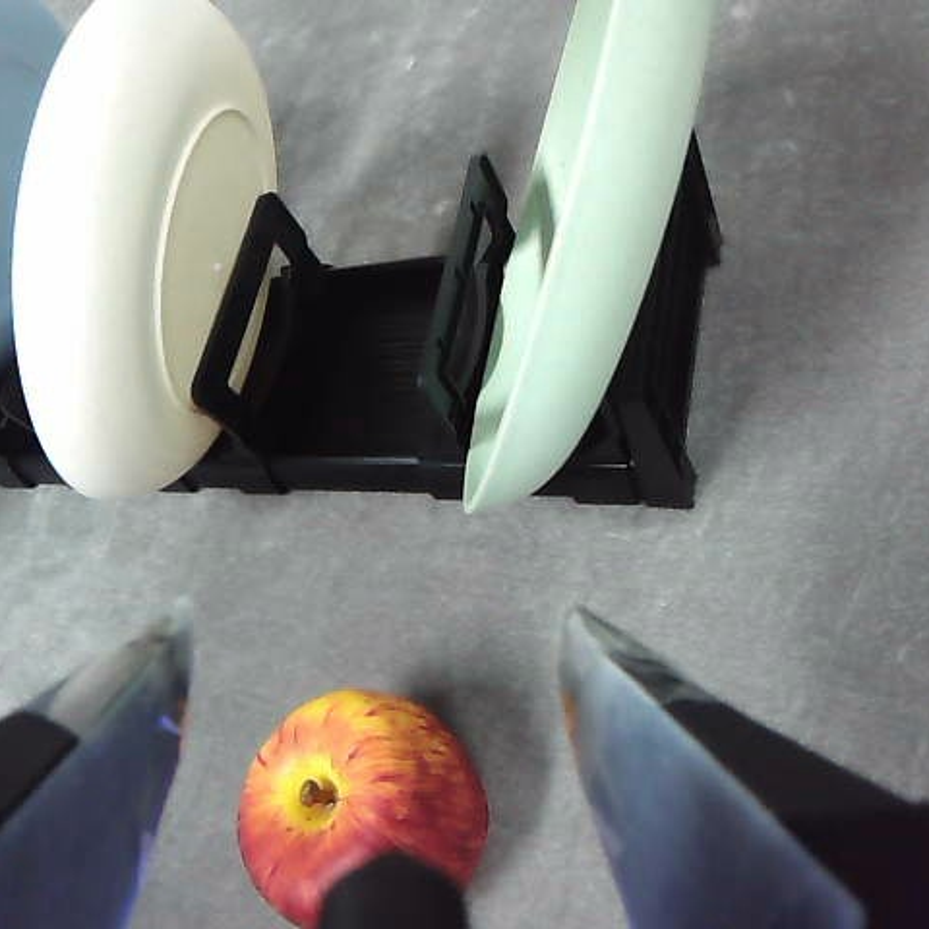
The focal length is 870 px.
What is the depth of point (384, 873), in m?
0.121
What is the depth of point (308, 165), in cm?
50.2
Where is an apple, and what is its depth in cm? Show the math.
Pixel: (360, 779)
Edges: (238, 833), (473, 770)
Size in the image = √((473 − 238)² + (833 − 770)²) = 243 px
Physical size ≈ 7.3 cm
Distance = focal length × physical size / size in the image = 870 × 7.3 / 243 = 26.1 cm
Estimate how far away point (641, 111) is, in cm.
18.1
